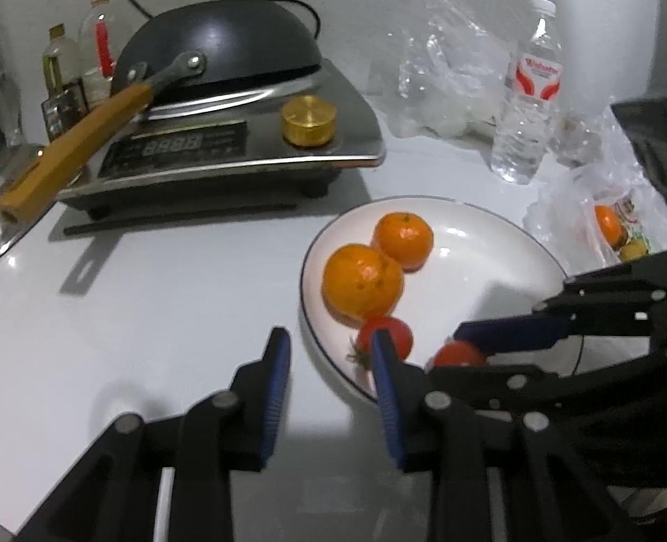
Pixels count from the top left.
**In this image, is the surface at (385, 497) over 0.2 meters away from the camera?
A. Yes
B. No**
B. No

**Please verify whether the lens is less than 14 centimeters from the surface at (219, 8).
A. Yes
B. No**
B. No

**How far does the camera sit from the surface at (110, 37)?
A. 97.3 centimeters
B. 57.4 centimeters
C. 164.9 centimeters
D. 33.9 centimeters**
D. 33.9 centimeters

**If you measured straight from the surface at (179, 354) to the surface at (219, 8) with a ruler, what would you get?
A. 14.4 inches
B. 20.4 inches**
A. 14.4 inches

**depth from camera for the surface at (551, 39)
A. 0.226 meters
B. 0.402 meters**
A. 0.226 meters

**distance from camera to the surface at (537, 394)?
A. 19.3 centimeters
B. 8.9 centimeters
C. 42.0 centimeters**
B. 8.9 centimeters

